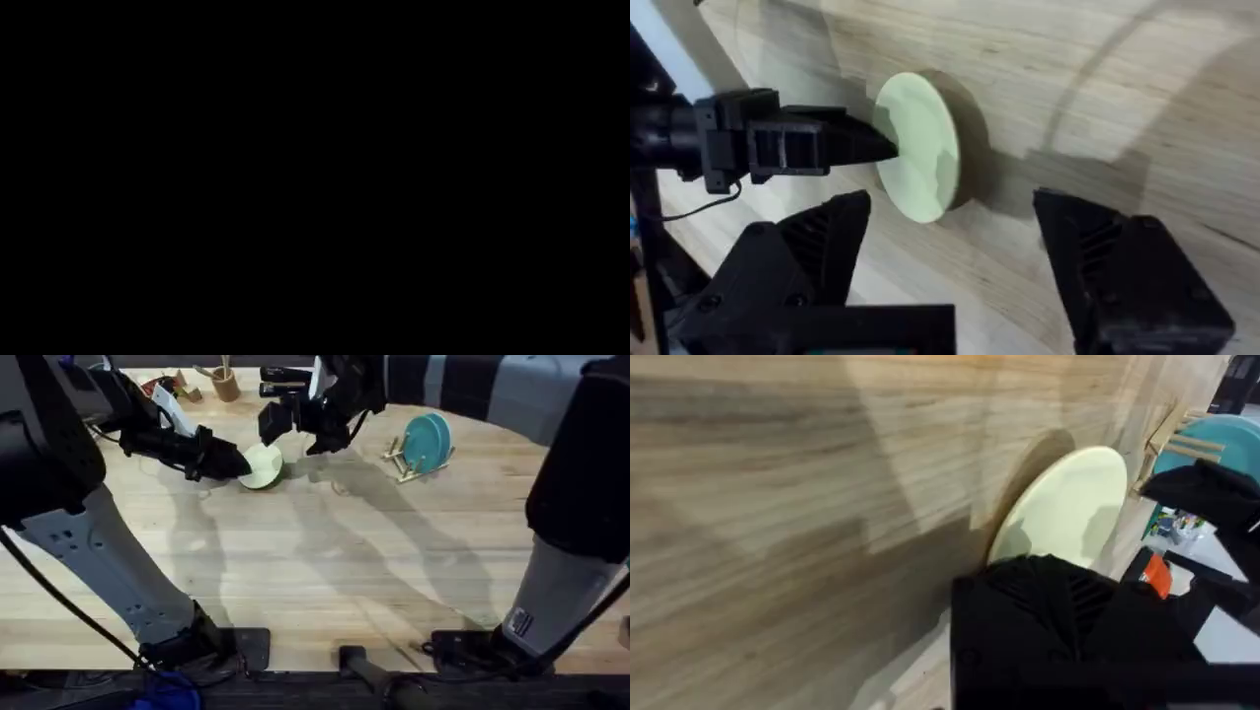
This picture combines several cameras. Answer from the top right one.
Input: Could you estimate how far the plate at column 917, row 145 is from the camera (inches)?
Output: 11.0 in.
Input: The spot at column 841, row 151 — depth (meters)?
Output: 0.269 m.
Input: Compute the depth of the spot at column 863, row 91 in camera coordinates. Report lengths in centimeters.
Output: 31.8 cm.
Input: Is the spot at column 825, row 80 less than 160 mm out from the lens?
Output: No.
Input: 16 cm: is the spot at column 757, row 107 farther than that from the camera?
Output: Yes.
